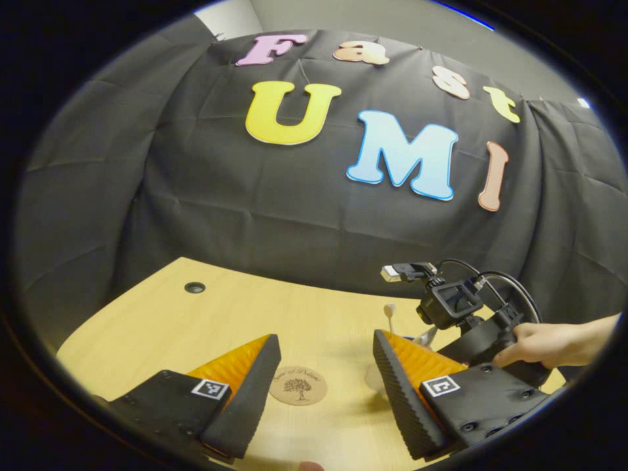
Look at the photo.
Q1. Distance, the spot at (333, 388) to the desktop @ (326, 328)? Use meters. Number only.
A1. 0.209

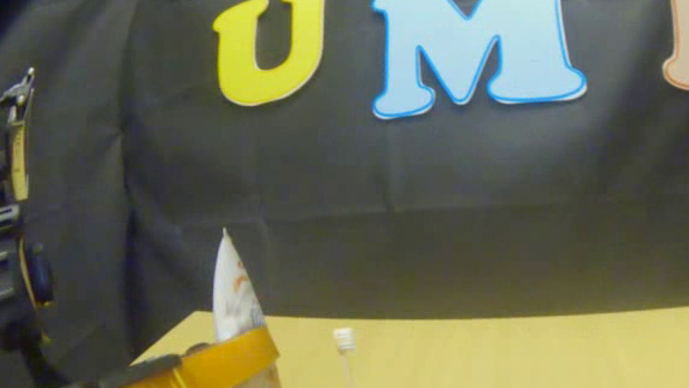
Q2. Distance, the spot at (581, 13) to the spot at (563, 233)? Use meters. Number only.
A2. 0.427

